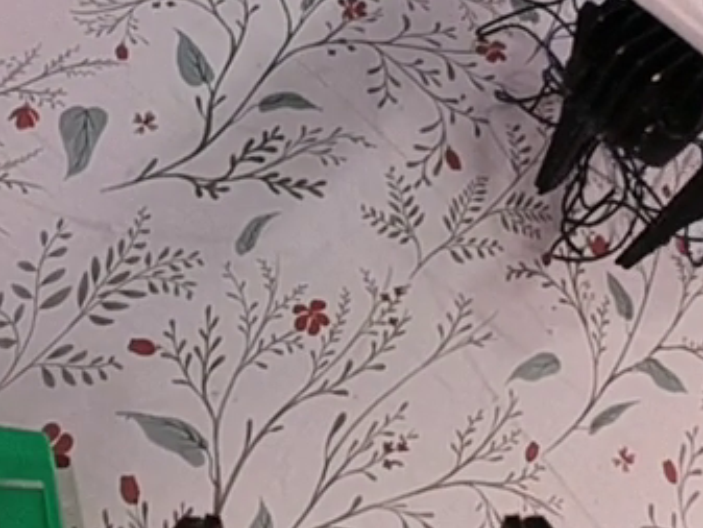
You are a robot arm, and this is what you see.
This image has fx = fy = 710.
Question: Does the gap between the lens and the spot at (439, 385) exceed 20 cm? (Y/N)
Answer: Y

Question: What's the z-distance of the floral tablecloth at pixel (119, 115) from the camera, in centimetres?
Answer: about 27.2 cm

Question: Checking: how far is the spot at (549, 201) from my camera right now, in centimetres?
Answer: about 31.9 cm

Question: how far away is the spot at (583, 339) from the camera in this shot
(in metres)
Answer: about 0.293 m

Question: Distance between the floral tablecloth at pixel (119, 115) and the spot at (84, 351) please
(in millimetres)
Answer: about 99 mm

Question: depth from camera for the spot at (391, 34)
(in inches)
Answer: about 13.2 in

